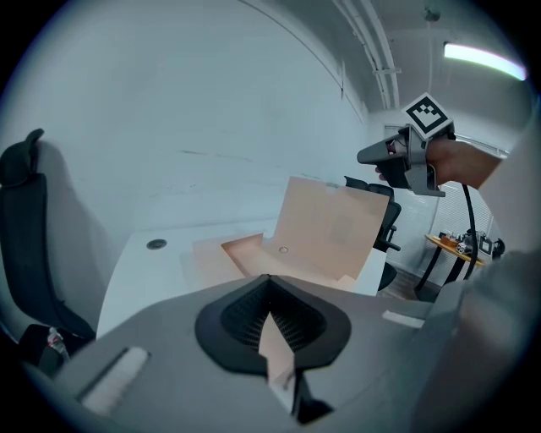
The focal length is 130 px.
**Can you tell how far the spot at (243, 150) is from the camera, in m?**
0.550

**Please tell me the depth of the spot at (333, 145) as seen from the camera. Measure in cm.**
103.2

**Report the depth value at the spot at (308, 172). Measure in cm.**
89.7

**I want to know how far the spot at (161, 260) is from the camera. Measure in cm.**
27.3

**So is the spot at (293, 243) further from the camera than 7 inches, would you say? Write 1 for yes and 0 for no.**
1

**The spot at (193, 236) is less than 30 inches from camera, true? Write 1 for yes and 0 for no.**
1

